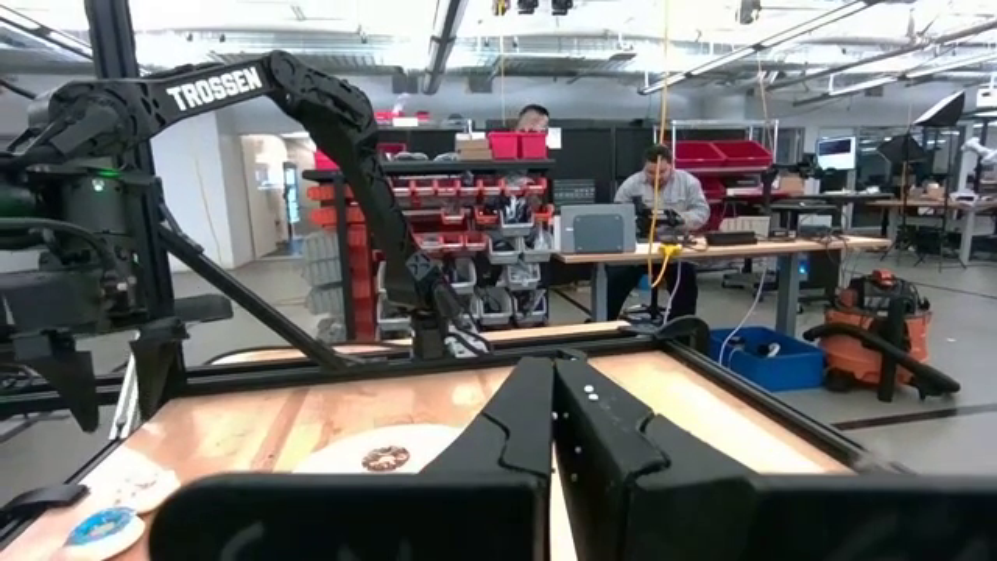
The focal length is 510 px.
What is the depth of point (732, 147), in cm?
342.4
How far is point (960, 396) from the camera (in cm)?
229.6
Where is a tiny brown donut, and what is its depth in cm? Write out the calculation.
Pixel: (385, 458)
Edges: (363, 458), (408, 458)
Span in the image = 408 - 363 = 45 px
Actual span ~ 4.3 cm
Distance from the camera = focal length * actual span / span in the image = 510 * 4.3 / 45 = 48.7 cm
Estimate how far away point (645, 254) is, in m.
2.243
